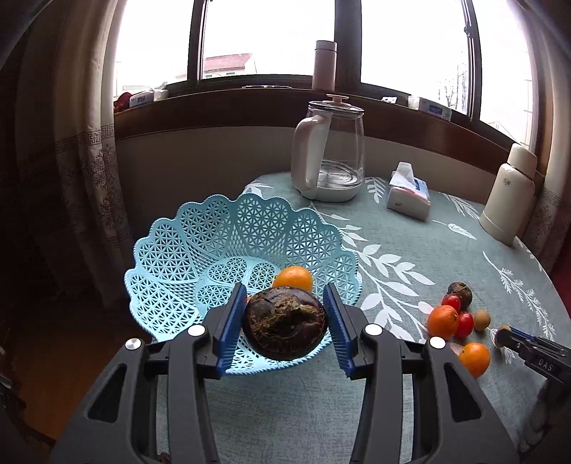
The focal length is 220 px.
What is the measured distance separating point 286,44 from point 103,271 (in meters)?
1.242

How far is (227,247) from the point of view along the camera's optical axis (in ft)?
0.877

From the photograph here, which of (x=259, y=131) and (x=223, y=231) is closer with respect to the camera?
(x=223, y=231)

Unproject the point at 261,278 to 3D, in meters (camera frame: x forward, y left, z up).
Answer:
(0.241, 0.025, -0.049)

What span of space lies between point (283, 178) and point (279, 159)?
15.3cm

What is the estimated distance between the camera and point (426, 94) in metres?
0.565

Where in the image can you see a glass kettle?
(330, 157)

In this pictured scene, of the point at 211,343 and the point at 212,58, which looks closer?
the point at 211,343

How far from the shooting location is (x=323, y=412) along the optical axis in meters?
0.128

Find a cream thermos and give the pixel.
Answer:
[509,200]

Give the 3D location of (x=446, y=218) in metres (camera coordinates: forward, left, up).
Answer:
(0.401, -0.374, 0.035)

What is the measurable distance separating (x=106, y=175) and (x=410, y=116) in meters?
1.013

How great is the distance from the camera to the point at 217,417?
0.115 meters

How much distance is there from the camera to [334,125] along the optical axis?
1.171 feet

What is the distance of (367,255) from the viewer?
29.0 cm

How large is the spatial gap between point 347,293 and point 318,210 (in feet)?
0.737

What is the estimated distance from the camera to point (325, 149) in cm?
38.1

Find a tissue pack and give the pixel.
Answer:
(409, 196)

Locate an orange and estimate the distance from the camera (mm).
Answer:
(293, 278), 200 mm

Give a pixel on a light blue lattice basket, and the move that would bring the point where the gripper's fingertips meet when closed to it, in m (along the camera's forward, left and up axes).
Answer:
(178, 250), offset (0.102, 0.120, 0.016)

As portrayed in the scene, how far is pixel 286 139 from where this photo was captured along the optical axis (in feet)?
1.921

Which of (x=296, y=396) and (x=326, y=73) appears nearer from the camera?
(x=296, y=396)
